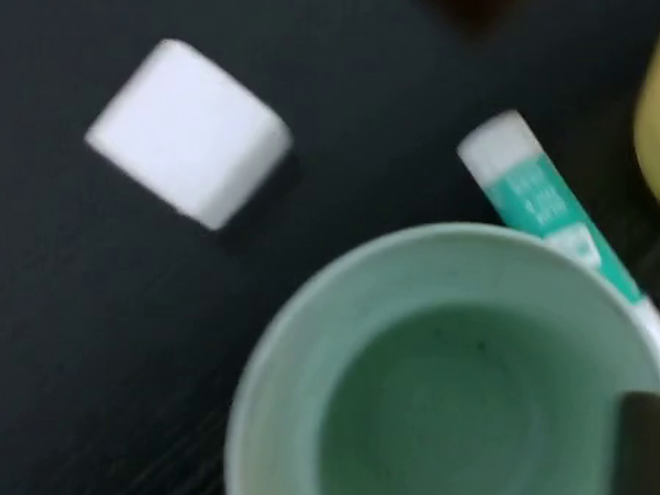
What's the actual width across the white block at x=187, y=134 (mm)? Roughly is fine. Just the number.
45
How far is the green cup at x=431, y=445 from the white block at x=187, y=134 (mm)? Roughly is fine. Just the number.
103
